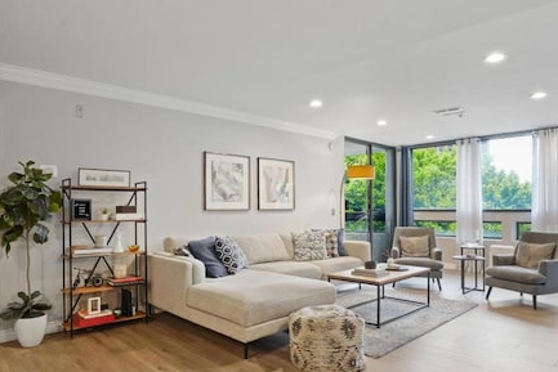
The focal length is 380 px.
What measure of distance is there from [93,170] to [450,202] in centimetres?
659

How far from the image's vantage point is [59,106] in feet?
12.5

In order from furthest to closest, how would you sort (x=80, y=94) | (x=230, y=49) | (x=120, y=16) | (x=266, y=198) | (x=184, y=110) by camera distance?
1. (x=266, y=198)
2. (x=184, y=110)
3. (x=80, y=94)
4. (x=230, y=49)
5. (x=120, y=16)

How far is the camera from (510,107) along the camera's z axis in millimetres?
5267

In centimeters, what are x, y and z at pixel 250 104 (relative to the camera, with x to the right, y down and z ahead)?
(-38, -104, 504)

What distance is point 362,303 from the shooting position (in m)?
4.73

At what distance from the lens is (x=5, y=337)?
131 inches

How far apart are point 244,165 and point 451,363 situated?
348cm

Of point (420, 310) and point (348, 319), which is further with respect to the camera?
point (420, 310)

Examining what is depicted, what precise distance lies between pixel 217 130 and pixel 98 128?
1560mm

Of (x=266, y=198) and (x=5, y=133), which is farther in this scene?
(x=266, y=198)

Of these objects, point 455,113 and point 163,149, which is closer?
point 163,149

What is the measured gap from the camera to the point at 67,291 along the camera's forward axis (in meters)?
3.65

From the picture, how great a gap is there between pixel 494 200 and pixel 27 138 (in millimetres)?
7327

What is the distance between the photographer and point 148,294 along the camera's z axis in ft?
13.5

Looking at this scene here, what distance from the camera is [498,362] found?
9.82 ft

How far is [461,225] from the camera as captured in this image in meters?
7.30

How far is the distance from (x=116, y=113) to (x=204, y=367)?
2.84 metres

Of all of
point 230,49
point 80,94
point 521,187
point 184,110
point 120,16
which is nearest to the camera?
point 120,16

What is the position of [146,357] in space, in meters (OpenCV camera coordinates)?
(-1.09, 1.41, 3.02)

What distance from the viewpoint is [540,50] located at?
135 inches

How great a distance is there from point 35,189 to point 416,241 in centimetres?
527

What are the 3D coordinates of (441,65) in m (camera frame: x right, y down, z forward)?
(1.50, -1.11, 3.73)
